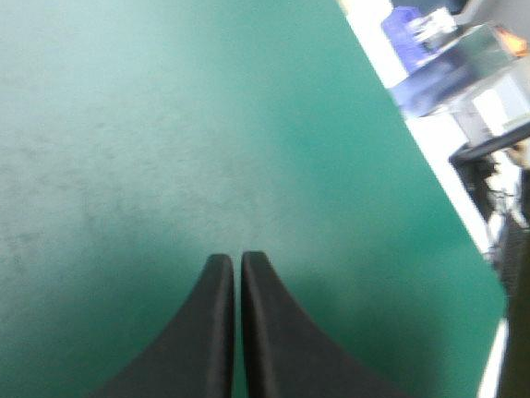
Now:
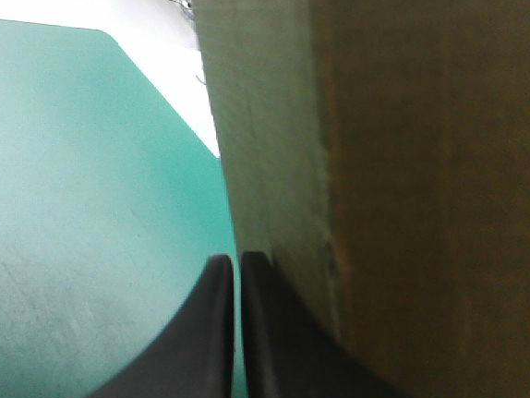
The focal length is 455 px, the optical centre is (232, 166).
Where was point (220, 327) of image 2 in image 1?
on the gripper
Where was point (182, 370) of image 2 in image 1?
on the gripper
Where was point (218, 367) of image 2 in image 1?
on the gripper
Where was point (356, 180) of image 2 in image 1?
out of view
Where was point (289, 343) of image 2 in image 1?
on the gripper
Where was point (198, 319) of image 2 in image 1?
on the gripper
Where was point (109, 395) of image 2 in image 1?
on the gripper
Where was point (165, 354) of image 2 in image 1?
on the gripper
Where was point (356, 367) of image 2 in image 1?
on the gripper
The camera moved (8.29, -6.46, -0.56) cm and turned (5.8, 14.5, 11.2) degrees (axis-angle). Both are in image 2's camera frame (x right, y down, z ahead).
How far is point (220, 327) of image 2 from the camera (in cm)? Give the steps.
Same point in image 1: it moves with the camera, so can't triangulate
Estimated depth ≈ 8.2 cm
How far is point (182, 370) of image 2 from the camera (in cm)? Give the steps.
Same point in image 1: it moves with the camera, so can't triangulate
Estimated depth ≈ 6.8 cm
